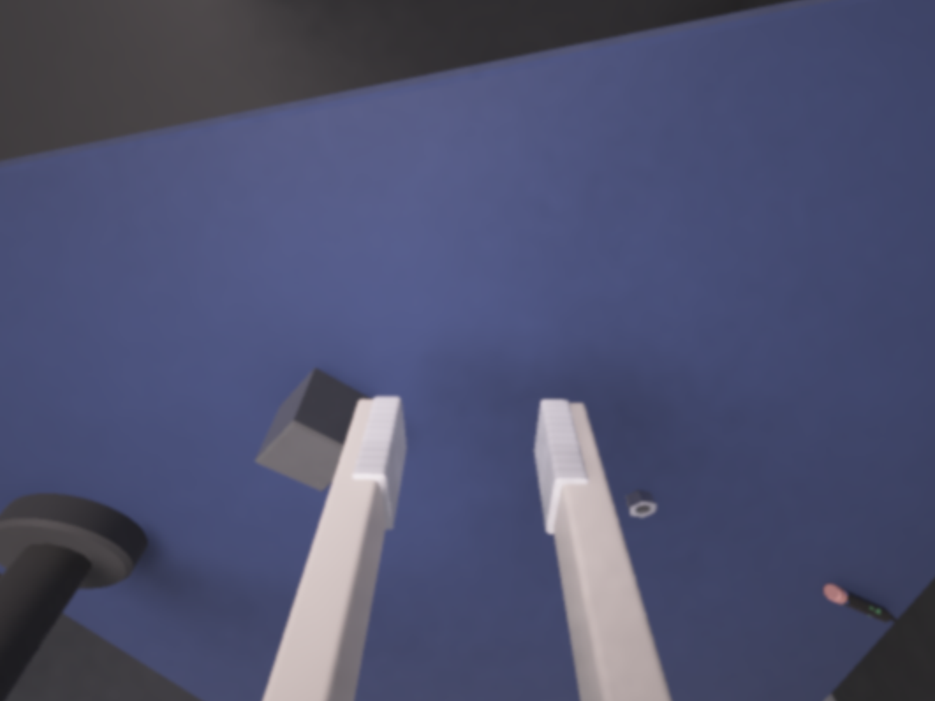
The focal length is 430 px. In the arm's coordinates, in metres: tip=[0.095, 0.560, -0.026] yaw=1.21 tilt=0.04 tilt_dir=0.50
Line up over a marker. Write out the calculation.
Marker: pixel (858, 603)
Going straight down, the gripper lands at: (467, 315)
Gap right in the picture: about 0.327 m
Gap up in the picture: about -0.288 m
Picture right, in the arm's axes = (cos(yaw), sin(yaw)) = (cos(1.21), sin(1.21)) = (0.353, 0.936)
Picture up, in the arm's axes = (-sin(yaw), cos(yaw)) = (-0.936, 0.353)
Move = gap right * picture right + gap up * picture up = 0.327 * (0.353, 0.936) + (-0.288) * (-0.936, 0.353) = (0.385, 0.204) m
New position = tip + move = (0.095, 0.560) + (0.385, 0.204) = (0.480, 0.764) m
Distance to move = sqrt(0.385^2 + 0.204^2) = 0.436 m
Already lined up (within 0.02 m)? 0.436 >= 0.02, so no
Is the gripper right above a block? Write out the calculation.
Block: pixel (310, 430)
Going straight down, the gripper lands at: (467, 315)
Gap right in the picture: about -0.071 m
Gap up in the picture: about -0.038 m
Picture right, in the arm's axes = (cos(yaw), sin(yaw)) = (cos(1.21), sin(1.21)) = (0.353, 0.936)
Picture up, in the arm's axes = (-sin(yaw), cos(yaw)) = (-0.936, 0.353)
Move = gap right * picture right + gap up * picture up = -0.071 * (0.353, 0.936) + (-0.038) * (-0.936, 0.353) = (0.011, -0.080) m
New position = tip + move = (0.095, 0.560) + (0.011, -0.080) = (0.106, 0.480) m
Distance to move = sqrt(0.011^2 + (-0.080)^2) = 0.081 m
Lined up (within 0.02 m)? 0.081 >= 0.02, so no
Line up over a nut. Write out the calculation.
Nut: pixel (640, 502)
Going straight down, the gripper lands at: (467, 315)
Gap right in the picture: about 0.113 m
Gap up in the picture: about -0.143 m
Picture right, in the arm's axes = (cos(yaw), sin(yaw)) = (cos(1.21), sin(1.21)) = (0.353, 0.936)
Picture up, in the arm's axes = (-sin(yaw), cos(yaw)) = (-0.936, 0.353)
Move = gap right * picture right + gap up * picture up = 0.113 * (0.353, 0.936) + (-0.143) * (-0.936, 0.353) = (0.174, 0.055) m
New position = tip + move = (0.095, 0.560) + (0.174, 0.055) = (0.269, 0.615) m
Distance to move = sqrt(0.174^2 + 0.055^2) = 0.182 m
Already lined up (within 0.02 m)? 0.182 >= 0.02, so no
